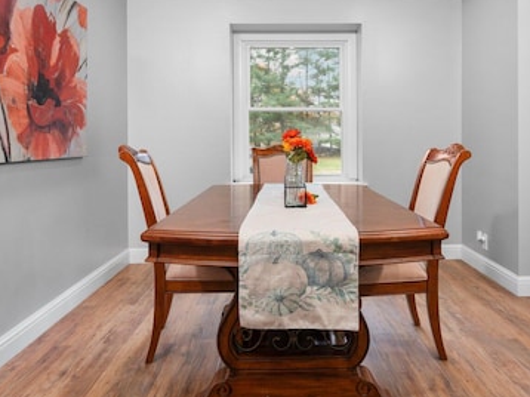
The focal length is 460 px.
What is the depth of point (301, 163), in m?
2.061
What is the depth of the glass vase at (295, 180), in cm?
213.3
